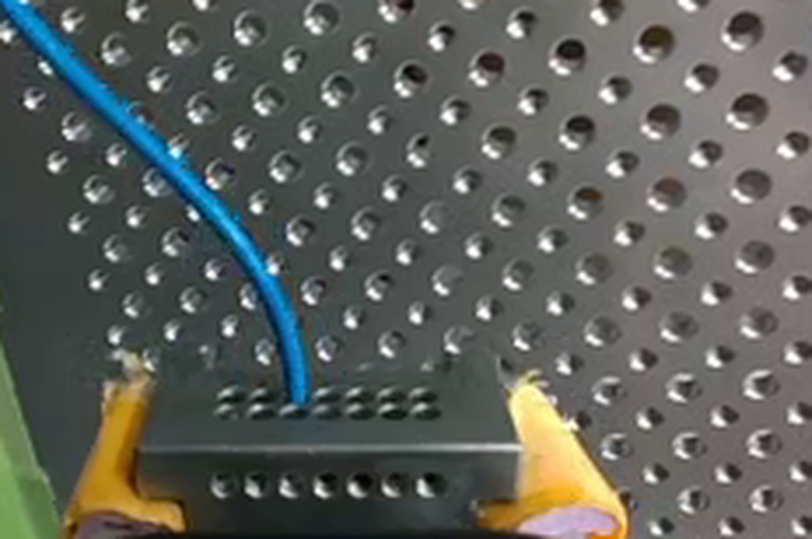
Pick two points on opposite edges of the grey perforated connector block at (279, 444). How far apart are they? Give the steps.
Actual span ≈ 3.9 cm
Edge pixels: (141, 446), (515, 441)
Span in pixels = √((515 − 141)² + (446 − 441)²) = 374 px
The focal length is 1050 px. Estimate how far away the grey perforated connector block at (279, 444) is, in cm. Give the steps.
Distance from the camera = focal length × actual span ÷ span in pixels = 1050 × 3.9 ÷ 374 = 10.9 cm
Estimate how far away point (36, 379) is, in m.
0.357
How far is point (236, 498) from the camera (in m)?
0.112
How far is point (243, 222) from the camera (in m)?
0.308
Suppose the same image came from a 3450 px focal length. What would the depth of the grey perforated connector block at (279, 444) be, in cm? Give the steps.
Distance from the camera = focal length × actual span ÷ span in pixels = 3450 × 3.9 ÷ 374 = 36.0 cm
